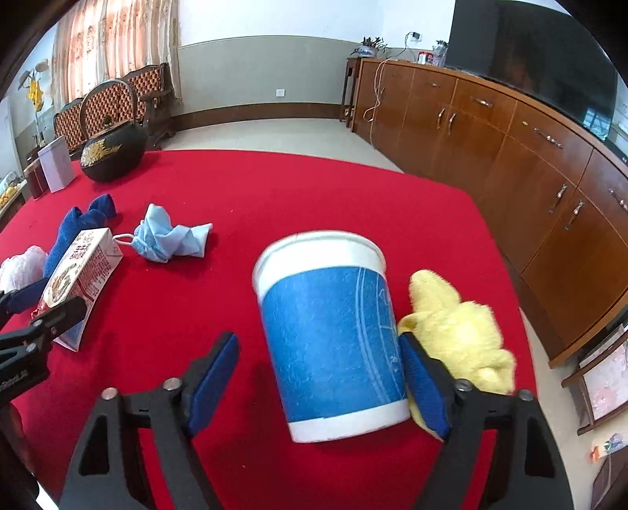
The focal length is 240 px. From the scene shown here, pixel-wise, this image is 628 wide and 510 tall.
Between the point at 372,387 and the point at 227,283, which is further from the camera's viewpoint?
the point at 227,283

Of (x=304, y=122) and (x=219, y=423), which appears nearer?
(x=219, y=423)

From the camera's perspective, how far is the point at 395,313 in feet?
0.53

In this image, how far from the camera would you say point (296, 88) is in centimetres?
196.1

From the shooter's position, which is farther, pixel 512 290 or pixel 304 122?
pixel 304 122

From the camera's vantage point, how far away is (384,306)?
9.6 centimetres

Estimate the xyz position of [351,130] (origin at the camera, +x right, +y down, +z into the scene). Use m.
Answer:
(0.321, -1.317, 1.974)

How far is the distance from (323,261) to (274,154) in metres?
0.31

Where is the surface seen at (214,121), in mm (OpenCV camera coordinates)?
(-1067, -1560, 1999)

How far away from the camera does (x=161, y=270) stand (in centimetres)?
17.1

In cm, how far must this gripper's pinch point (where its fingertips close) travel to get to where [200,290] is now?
9.6

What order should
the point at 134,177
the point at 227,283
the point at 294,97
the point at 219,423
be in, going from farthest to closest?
the point at 294,97 → the point at 134,177 → the point at 227,283 → the point at 219,423

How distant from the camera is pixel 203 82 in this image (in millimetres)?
1643

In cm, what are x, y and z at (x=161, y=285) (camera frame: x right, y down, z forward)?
(-12.3, 1.1, 16.2)

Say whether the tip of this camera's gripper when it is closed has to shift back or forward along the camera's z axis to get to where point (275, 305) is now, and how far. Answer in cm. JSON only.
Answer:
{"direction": "back", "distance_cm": 3.3}

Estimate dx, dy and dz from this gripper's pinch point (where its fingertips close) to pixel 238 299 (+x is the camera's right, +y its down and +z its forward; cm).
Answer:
(-5.6, -1.7, 3.2)

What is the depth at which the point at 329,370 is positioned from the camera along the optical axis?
0.263 feet

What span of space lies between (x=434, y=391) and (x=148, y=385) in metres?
0.15

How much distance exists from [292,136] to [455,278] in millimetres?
1967

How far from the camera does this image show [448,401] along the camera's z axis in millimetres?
61

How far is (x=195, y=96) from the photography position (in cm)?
172.6

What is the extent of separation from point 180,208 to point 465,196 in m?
0.40

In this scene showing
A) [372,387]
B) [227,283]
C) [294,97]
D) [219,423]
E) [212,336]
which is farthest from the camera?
[294,97]

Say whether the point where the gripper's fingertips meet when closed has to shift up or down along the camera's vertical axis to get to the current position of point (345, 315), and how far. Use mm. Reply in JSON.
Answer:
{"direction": "up", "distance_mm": 20}

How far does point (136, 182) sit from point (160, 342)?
0.30 m

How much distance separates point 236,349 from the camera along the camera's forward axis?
0.10 meters

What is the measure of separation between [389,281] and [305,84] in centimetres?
260.8
